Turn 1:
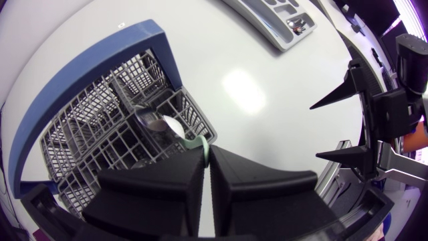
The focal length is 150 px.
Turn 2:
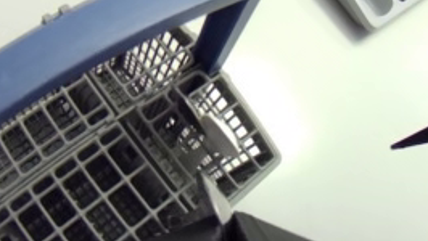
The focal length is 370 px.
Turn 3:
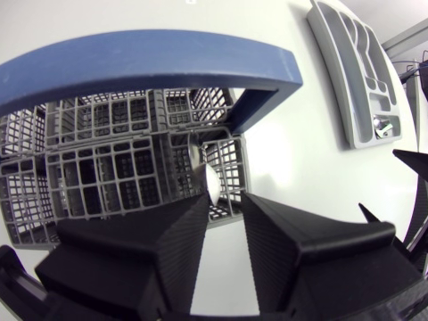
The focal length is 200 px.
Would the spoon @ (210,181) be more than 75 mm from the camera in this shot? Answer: yes
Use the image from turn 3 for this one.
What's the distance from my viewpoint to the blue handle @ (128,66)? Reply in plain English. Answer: Roughly 43 mm.
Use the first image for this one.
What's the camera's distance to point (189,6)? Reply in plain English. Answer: It's about 347 mm away.
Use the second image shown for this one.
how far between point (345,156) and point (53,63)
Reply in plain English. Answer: Looks like 340 mm.
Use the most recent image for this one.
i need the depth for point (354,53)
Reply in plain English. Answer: It's about 326 mm away.
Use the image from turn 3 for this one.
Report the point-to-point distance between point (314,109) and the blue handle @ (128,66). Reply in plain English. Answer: ~359 mm
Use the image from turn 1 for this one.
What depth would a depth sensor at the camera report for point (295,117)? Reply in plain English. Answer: Its depth is about 302 mm.
